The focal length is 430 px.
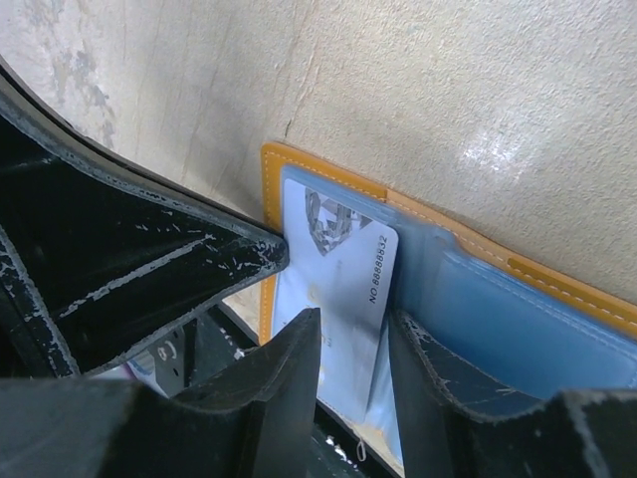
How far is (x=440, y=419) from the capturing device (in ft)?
0.169

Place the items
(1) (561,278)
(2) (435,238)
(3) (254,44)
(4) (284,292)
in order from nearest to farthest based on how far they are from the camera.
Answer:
(1) (561,278)
(2) (435,238)
(3) (254,44)
(4) (284,292)

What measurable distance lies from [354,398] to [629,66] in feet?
0.473

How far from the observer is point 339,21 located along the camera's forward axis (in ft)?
0.418

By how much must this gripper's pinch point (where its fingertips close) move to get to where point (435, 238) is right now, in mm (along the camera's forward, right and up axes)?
(-23, 22, 28)

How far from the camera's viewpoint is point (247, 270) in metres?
0.162

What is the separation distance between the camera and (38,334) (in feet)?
0.391

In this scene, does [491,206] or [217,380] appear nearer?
[217,380]

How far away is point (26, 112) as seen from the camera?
0.106 metres

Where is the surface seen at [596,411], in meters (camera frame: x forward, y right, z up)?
(0.030, 0.021, -0.013)

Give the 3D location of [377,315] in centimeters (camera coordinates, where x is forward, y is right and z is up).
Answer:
(14.6, 2.0, -2.6)

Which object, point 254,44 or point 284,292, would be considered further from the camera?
point 284,292

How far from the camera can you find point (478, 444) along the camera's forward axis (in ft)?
0.149

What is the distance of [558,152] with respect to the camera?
0.315ft

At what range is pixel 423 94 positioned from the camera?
4.56 inches

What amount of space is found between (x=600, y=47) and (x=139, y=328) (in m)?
0.146

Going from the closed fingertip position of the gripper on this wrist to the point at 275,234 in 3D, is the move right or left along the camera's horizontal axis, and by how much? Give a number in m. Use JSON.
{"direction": "left", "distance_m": 0.028}

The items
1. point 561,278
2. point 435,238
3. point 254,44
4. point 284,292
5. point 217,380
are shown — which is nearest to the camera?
point 217,380

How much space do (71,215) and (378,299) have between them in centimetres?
9.3

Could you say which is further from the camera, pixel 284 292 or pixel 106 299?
pixel 284 292

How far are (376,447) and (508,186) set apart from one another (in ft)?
0.447

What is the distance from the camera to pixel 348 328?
159 millimetres

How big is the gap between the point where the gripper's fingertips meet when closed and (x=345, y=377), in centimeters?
3.6

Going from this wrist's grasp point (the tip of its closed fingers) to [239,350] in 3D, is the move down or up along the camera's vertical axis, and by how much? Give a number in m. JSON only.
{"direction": "down", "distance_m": 0.034}

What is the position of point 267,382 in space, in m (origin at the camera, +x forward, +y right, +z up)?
(0.081, -0.009, -0.027)

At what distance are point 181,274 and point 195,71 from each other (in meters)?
0.091

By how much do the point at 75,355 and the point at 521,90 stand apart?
13.8 cm
